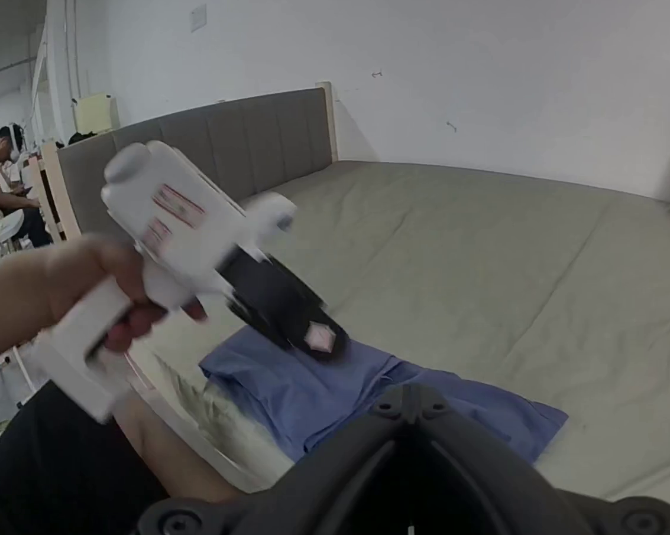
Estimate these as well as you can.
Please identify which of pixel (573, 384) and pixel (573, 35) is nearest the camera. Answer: pixel (573, 384)
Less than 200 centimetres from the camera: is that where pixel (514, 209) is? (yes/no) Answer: yes
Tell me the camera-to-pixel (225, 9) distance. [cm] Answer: 156.9 centimetres
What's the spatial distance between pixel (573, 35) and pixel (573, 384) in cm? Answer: 108.5 centimetres
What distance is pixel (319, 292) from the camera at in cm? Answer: 61.7 centimetres
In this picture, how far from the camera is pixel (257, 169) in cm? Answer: 123.4 centimetres
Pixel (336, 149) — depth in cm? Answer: 156.5 centimetres
